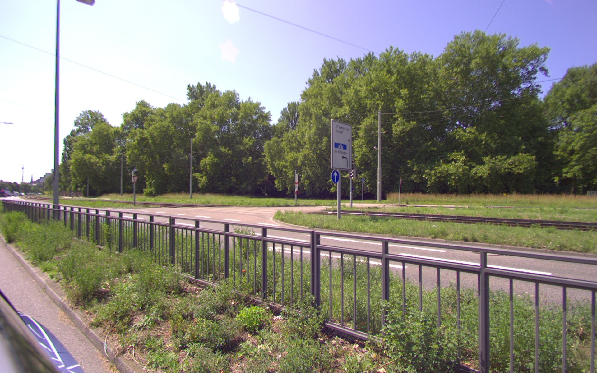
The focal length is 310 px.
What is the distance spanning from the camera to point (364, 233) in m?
11.7

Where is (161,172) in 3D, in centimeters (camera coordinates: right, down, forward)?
(-2843, -270, 6654)

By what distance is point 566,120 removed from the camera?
184 ft

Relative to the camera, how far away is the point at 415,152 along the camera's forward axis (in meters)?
47.3

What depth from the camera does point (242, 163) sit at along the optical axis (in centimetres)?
6243

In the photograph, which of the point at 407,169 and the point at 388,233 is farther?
the point at 407,169

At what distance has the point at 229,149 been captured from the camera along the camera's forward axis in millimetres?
66589

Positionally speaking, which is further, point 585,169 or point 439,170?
point 585,169

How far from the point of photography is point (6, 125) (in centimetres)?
3316

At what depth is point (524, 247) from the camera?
8.44 meters

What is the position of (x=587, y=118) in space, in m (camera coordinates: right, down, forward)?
(44.23, -9.76, 46.79)

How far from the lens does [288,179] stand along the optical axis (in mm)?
58113

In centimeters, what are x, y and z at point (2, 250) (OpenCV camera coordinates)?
(-740, 161, 789)

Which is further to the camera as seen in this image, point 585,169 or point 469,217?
point 585,169

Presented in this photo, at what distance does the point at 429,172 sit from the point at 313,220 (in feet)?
93.8

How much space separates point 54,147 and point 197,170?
56.0m

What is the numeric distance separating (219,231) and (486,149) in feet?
133

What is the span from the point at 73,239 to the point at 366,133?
38899 mm

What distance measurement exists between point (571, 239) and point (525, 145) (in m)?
38.4

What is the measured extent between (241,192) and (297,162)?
65.7 ft

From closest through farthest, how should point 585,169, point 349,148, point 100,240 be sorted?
point 100,240 < point 349,148 < point 585,169

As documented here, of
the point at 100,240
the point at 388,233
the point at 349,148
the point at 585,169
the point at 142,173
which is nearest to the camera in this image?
the point at 100,240

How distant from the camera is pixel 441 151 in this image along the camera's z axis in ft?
141
